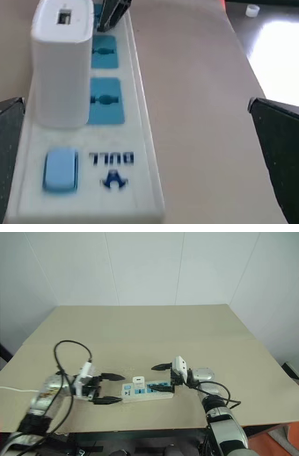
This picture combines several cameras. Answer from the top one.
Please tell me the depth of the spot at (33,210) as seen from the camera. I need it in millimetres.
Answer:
125 mm.
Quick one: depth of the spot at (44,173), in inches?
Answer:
5.3 in.
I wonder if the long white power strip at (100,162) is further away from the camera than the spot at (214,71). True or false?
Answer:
False.
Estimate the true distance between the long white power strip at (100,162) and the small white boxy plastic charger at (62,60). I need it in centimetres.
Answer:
4.5 cm.
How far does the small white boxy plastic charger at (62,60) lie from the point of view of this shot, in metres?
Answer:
0.128 m.
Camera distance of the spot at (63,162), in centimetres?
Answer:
13.7 cm.
